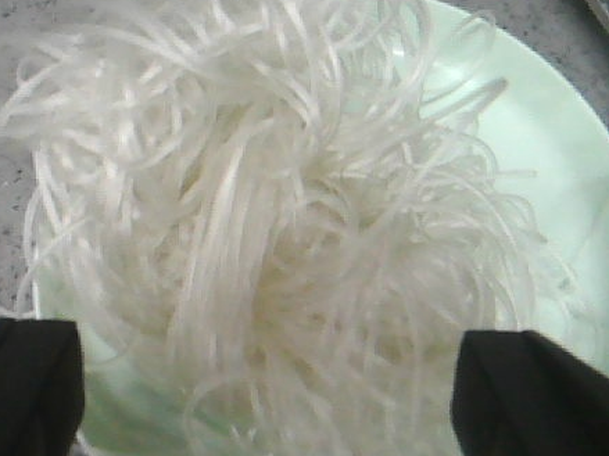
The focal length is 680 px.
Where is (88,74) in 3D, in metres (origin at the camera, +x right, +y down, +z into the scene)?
(-0.053, -0.038, 0.165)

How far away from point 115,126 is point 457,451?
11.6 centimetres

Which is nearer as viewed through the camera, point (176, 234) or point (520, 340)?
point (520, 340)

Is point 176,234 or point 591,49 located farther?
point 591,49

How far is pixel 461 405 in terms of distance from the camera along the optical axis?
107 millimetres

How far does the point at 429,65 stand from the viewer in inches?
9.18

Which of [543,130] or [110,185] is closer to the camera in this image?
[110,185]

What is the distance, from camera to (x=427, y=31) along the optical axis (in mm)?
232

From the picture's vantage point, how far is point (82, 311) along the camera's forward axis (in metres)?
0.193

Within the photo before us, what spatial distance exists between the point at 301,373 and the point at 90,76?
89 millimetres

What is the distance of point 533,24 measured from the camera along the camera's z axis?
255 millimetres

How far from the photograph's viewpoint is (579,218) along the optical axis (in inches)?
8.69

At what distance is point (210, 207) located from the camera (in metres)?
0.160

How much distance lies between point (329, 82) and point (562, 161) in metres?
0.096

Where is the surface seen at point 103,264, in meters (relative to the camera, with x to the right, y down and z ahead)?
(-0.051, 0.009, 0.171)

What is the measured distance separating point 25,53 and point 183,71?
4.65 inches

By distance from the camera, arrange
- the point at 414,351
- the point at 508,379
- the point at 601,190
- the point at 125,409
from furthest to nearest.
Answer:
the point at 601,190
the point at 125,409
the point at 414,351
the point at 508,379

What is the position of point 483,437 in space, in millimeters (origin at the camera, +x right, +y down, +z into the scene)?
(25, 29, 97)

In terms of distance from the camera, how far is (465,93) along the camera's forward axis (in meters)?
0.238

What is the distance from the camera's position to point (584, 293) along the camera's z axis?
0.214 m

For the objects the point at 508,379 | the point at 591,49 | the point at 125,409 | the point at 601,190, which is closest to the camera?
the point at 508,379

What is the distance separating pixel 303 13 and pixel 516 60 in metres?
0.089

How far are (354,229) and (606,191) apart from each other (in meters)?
0.096
